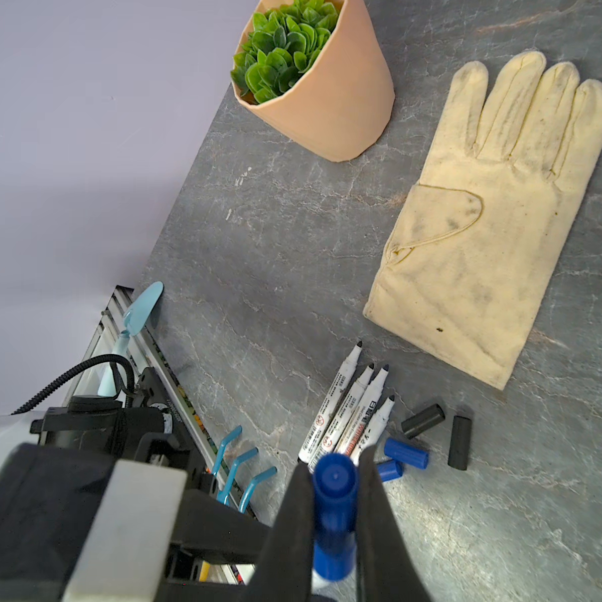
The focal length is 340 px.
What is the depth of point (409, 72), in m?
0.362
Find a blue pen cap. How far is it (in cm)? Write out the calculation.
Location: (398, 450)
Edge pixels: (384, 446), (427, 461)
Size in pixels = √((427 − 384)² + (461 − 446)²) = 46 px
Actual size ≈ 3.5 cm
Depth = focal length × actual size / size in pixels = 340 × 3.5 / 46 = 25.9 cm
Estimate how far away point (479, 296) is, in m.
0.269
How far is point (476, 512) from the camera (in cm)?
24.4
